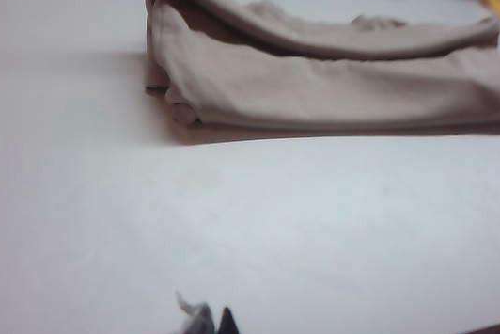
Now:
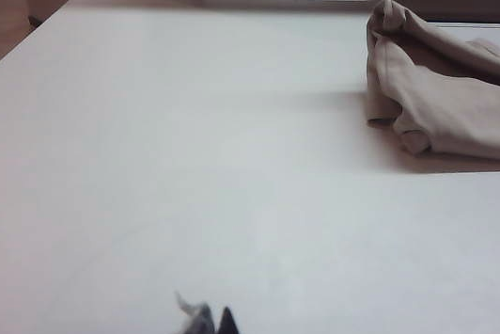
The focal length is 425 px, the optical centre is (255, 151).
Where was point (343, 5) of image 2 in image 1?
out of view
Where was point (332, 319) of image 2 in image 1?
[72, 314]
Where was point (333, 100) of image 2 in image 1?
[111, 62]
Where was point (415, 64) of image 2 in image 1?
[191, 29]
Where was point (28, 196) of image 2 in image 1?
out of view
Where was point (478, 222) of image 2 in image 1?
[232, 192]
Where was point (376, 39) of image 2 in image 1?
out of view
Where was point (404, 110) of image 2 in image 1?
[172, 83]
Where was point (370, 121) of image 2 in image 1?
[148, 89]
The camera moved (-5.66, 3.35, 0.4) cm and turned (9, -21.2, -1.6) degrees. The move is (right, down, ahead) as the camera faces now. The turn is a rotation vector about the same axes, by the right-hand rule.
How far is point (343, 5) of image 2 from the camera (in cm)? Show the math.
In image 1: out of view, so can't triangulate
Estimated depth ≈ 70.8 cm
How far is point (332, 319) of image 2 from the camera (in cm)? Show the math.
In image 1: (72, 314)
Lens distortion: small
Corrected for the turn = (72, 314) rotated by (-9, 21.2, 1.6) degrees = (228, 375)
Parallax in x = 228 - 332 = -104 px
Pixels from centre = 228 - 255 = -27 px
Depth = (focal length · move right - pixels from centre · move ahead) / parallax = (425 · (-5.66) - (-27) · 0.4) / (-104) = (-2405.5 - (-10.8)) / (-104) = -2394.7 / (-104) = 23.0 cm
